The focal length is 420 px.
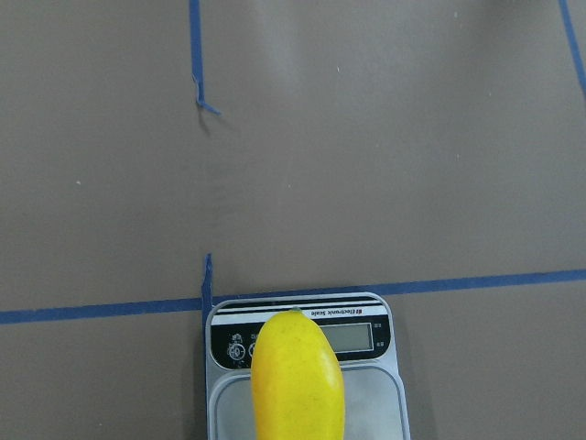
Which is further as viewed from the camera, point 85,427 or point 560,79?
point 560,79

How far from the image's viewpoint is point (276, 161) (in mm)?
382

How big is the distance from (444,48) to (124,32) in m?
0.312

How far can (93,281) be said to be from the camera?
0.341 metres

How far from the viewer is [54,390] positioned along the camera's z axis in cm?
32.0

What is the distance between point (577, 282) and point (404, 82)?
0.809 feet

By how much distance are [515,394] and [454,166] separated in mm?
206

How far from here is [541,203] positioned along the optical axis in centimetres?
40.3

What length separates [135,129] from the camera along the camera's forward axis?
0.373m

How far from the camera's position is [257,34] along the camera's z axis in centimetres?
40.9

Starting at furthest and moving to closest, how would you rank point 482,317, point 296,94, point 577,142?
point 577,142 > point 296,94 > point 482,317

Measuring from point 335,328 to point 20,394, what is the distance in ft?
0.796

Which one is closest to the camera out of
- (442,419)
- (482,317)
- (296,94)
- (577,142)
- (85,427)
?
(85,427)

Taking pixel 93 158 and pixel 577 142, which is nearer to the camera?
pixel 93 158

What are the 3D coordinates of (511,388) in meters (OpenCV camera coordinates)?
(0.185, 0.141, 0.359)

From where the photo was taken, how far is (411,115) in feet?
1.338

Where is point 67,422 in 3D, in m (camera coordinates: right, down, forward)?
(-0.169, 0.150, 0.316)

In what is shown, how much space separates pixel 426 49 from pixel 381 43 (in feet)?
0.153

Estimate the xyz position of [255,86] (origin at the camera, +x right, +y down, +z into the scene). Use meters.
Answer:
(-0.034, -0.126, 0.395)

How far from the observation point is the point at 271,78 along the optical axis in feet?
1.309

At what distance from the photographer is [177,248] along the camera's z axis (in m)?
0.354

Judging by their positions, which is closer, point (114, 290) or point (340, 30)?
point (114, 290)

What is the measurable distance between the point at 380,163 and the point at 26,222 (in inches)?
12.08
